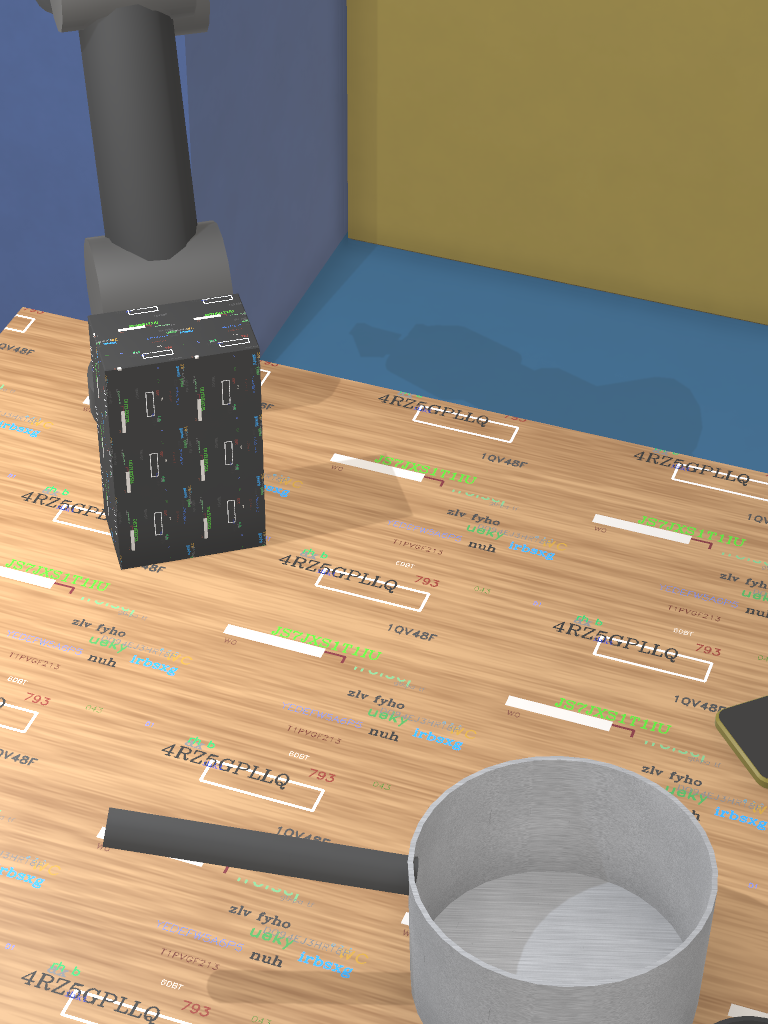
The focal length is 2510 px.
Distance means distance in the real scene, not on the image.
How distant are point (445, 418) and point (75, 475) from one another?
10.78 inches

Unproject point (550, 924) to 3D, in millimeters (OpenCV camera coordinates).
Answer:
(97, 240, 1466)

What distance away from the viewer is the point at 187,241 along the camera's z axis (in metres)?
1.764

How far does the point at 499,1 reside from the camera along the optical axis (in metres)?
2.875

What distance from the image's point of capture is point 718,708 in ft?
5.289

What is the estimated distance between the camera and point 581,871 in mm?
1495

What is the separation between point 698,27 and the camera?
280.7cm

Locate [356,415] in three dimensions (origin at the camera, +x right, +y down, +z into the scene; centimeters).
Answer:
(-2.0, -7.1, 185.0)

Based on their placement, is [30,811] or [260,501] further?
[260,501]

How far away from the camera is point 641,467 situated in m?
1.804

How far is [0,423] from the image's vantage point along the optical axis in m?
1.840

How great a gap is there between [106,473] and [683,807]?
1.630 ft

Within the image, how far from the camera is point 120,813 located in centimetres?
136.8

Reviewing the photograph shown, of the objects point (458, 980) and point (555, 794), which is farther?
point (555, 794)

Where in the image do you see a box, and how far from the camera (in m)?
(179, 429), 1.652 m

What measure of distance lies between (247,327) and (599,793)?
0.403m

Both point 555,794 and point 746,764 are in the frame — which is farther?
point 746,764

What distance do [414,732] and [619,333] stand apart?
1479 mm
